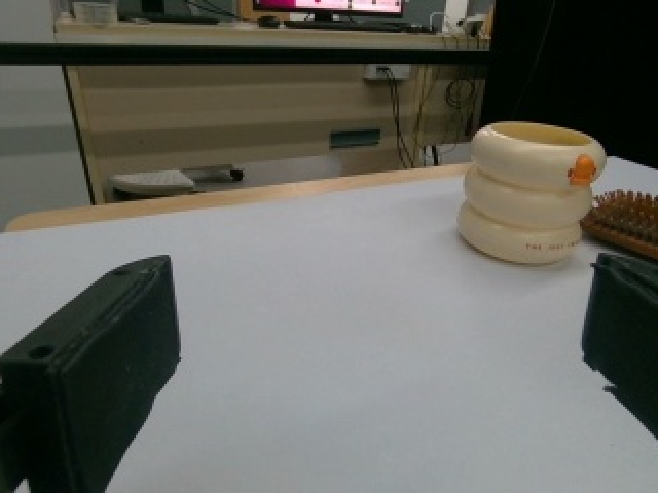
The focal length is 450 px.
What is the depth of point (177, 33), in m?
1.25
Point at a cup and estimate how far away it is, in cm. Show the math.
Pixel: (527, 190)
Edge pixels: (466, 181), (589, 205)
Apparent span = √((589 - 466)² + (205 - 181)²) = 125 px
Real span ≈ 9.5 cm
Depth = focal length × real span / apparent span = 450 × 9.5 / 125 = 34.2 cm
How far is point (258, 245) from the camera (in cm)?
37.6
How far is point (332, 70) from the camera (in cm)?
150.4
